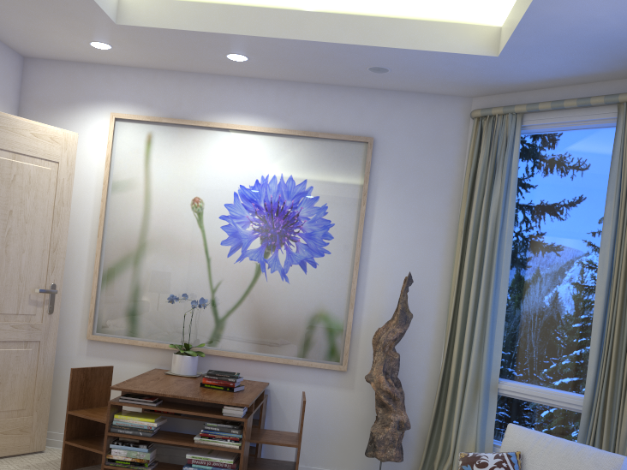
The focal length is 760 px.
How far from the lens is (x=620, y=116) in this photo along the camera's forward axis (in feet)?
13.3

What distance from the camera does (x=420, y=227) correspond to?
4.75 m

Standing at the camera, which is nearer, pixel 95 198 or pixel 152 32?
pixel 152 32

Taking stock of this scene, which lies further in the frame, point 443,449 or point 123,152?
point 123,152

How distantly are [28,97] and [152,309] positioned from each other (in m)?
1.60

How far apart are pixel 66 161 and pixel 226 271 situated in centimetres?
120

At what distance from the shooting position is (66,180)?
4.70 metres

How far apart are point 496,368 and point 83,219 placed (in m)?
2.74

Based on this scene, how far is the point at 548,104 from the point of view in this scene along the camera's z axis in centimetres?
430

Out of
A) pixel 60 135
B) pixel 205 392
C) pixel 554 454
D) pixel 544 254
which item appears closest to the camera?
pixel 554 454

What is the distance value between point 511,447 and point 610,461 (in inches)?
19.1

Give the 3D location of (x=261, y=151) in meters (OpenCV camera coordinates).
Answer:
(-0.33, -0.53, 4.83)

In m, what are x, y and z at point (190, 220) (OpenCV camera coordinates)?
(-0.78, -0.09, 4.83)

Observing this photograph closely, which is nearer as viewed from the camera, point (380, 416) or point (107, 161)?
point (380, 416)

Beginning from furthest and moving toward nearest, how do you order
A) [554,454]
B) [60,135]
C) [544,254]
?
[60,135], [544,254], [554,454]

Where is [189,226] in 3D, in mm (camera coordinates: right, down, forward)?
(-788, -54, 4823)

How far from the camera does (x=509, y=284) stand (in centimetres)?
451

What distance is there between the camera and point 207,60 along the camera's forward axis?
4.59 meters

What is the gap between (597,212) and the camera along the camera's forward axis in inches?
164

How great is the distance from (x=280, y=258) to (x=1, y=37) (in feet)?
6.97

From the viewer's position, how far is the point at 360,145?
4.80m

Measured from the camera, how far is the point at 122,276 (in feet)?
15.8

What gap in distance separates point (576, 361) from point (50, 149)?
10.8 feet
